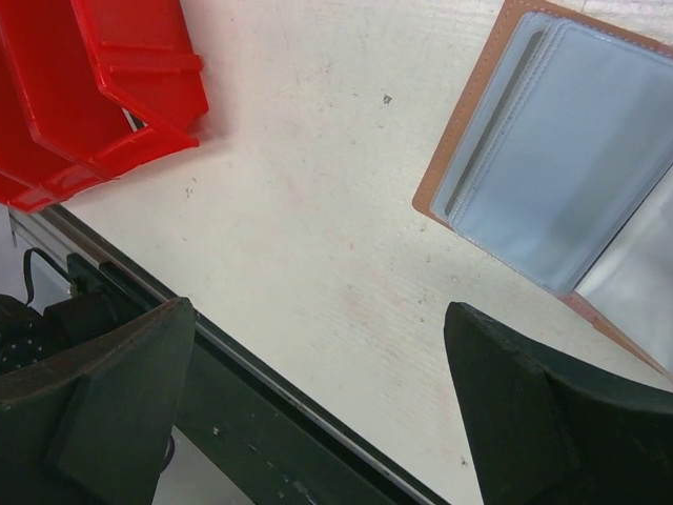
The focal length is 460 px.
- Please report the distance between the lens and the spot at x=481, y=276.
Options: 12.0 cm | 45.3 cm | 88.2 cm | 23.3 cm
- 23.3 cm
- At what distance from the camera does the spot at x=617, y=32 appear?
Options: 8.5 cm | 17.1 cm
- 17.1 cm
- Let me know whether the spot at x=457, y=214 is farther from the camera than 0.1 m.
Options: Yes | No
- Yes
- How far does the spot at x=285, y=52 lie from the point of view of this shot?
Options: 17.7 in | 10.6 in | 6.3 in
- 10.6 in
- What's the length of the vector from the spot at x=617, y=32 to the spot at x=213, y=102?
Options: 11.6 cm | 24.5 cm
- 24.5 cm
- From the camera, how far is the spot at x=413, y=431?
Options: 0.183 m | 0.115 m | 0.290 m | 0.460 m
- 0.290 m
